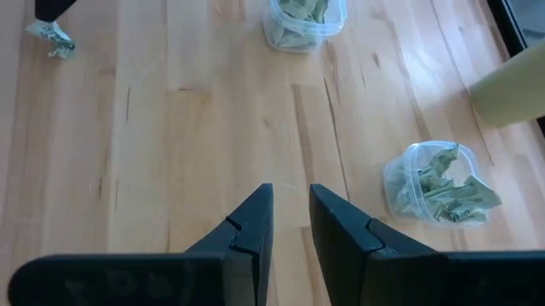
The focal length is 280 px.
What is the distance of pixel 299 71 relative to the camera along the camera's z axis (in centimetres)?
32.3

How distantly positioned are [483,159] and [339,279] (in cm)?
39.2

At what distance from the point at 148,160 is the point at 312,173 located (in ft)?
0.516

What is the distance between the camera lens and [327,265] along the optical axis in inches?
3.44

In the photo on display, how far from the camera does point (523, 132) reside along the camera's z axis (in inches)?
16.02

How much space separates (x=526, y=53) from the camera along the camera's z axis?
13.20 inches

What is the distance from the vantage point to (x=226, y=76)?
0.293 metres

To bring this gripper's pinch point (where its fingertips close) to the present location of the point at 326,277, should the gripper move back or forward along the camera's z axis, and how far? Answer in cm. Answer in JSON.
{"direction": "back", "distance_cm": 2.1}

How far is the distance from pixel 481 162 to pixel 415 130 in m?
0.106

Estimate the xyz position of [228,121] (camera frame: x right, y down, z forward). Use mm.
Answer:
(-43, -30, 278)

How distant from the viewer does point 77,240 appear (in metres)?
0.211

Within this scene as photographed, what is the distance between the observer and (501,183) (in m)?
0.361

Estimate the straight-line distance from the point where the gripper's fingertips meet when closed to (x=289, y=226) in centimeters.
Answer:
16.3

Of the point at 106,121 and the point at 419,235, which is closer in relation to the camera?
the point at 106,121

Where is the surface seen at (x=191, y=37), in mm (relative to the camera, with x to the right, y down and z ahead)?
(-86, -121, 295)

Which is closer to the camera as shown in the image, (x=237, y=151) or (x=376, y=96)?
(x=237, y=151)

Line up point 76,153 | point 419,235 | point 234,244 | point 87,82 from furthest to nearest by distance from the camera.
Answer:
point 419,235, point 87,82, point 76,153, point 234,244

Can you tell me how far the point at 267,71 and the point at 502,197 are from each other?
0.341 metres

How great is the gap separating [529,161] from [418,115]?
0.190 meters

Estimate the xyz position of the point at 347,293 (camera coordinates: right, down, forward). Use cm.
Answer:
(2.0, 3.8, 7.2)

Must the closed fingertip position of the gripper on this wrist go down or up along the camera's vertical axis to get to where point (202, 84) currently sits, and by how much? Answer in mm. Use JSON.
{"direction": "up", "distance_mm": 86}

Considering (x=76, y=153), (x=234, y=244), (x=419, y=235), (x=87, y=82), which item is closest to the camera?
(x=234, y=244)

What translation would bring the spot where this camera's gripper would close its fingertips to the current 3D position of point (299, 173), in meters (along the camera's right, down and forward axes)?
(0.018, 0.005, 0.173)

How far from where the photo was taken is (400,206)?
277 mm

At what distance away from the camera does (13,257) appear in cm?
19.7

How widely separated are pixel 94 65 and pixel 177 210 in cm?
15.6

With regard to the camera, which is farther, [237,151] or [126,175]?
[237,151]
